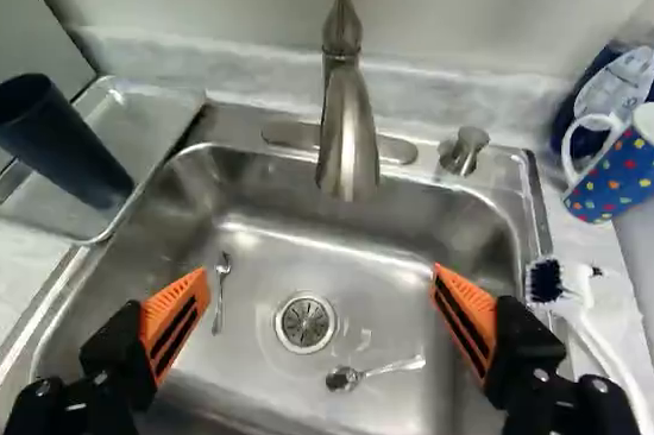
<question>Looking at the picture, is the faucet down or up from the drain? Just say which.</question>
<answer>up</answer>
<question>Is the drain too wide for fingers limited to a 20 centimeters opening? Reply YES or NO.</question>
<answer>NO</answer>
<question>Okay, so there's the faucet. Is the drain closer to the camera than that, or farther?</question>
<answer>farther</answer>
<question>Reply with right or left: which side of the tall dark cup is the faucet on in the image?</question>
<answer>right</answer>
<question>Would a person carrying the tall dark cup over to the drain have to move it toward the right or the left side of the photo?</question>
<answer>right</answer>
